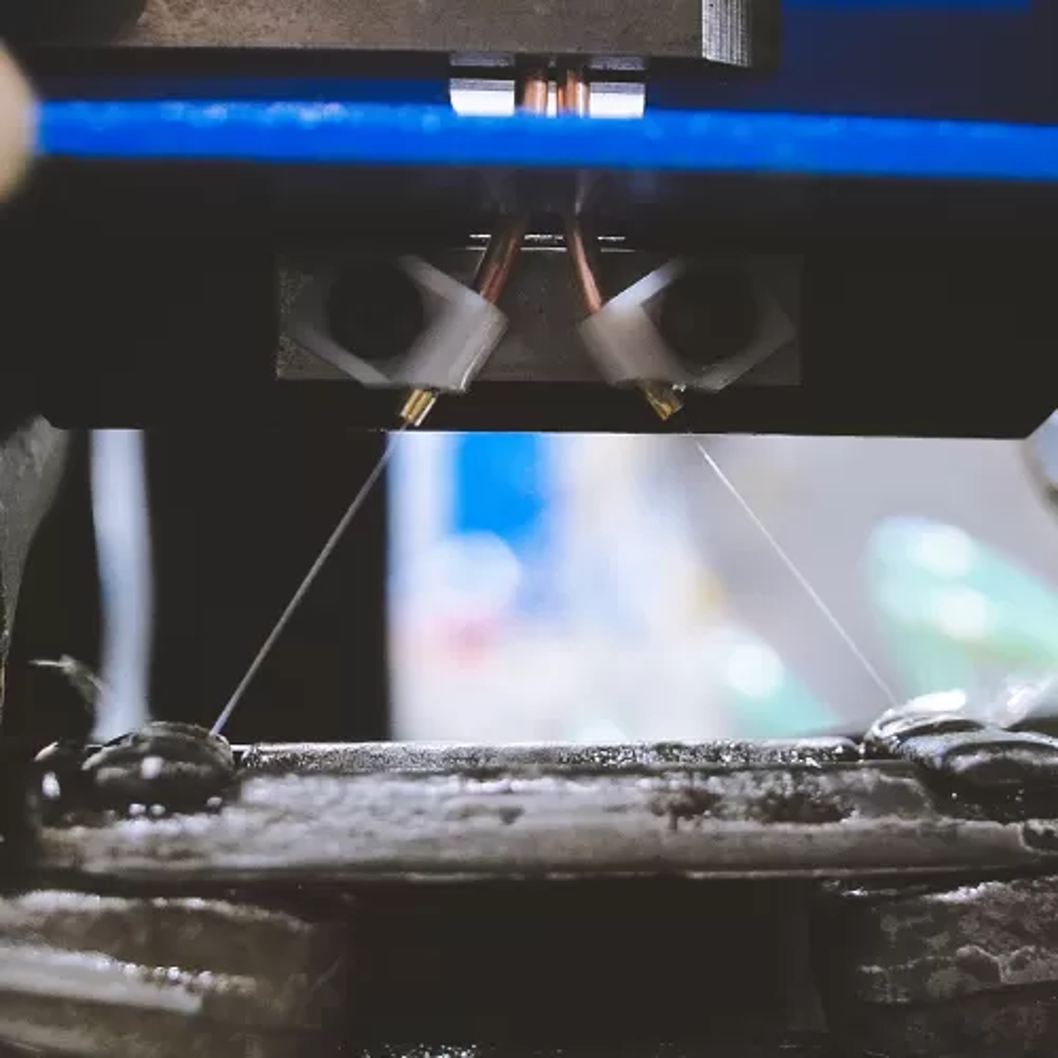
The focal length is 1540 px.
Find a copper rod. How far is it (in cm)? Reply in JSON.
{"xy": [502, 235], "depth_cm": 24.5}
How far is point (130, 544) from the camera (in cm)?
29.4
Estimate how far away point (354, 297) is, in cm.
26.4
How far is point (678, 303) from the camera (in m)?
0.261
